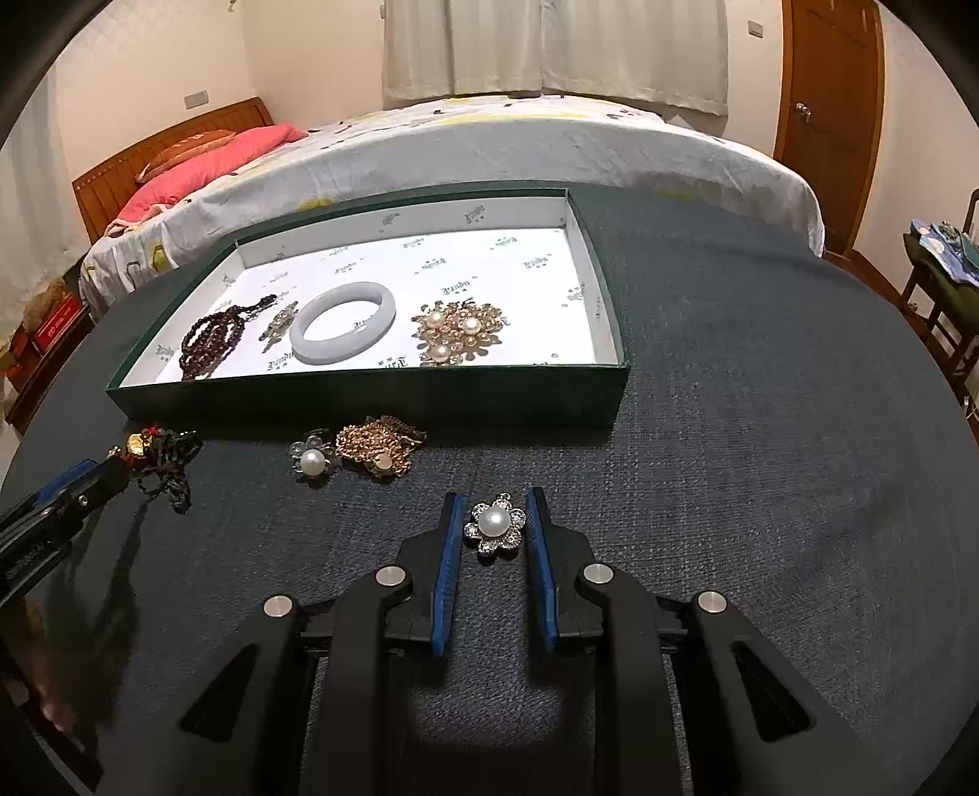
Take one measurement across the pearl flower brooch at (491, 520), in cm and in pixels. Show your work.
Physical span: about 2.0 cm
Edges: (477, 503), (514, 549)
Apparent span = sqrt((514 - 477)^2 + (549 - 503)^2) = 59 px
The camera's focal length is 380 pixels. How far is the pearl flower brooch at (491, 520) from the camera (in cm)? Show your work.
Depth = focal length * physical span / apparent span = 380 * 2.0 / 59 = 12.9 cm
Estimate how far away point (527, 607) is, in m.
0.109
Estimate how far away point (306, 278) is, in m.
0.265
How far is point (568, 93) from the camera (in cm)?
124.1
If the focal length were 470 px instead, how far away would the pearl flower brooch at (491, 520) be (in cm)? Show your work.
Depth = focal length * physical span / apparent span = 470 * 2.0 / 59 = 15.9 cm
